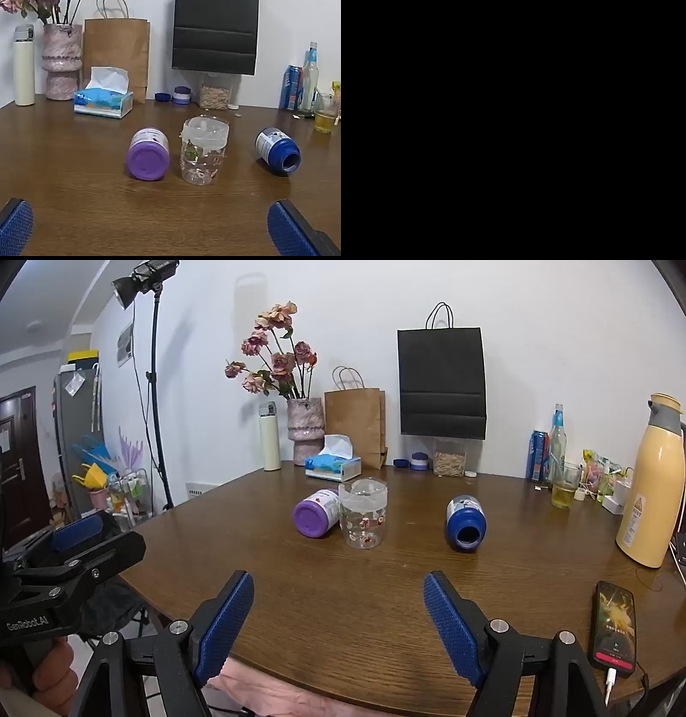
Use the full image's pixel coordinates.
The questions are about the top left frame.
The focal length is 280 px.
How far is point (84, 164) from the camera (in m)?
0.46
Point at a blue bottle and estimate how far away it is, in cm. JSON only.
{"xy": [278, 149], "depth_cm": 44.2}
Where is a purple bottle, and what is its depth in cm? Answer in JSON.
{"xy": [148, 154], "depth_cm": 40.4}
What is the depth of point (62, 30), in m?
0.77
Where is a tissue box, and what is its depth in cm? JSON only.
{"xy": [104, 99], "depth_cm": 69.7}
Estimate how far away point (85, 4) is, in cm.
85.2
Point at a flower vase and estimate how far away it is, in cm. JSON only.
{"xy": [62, 60], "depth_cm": 79.8}
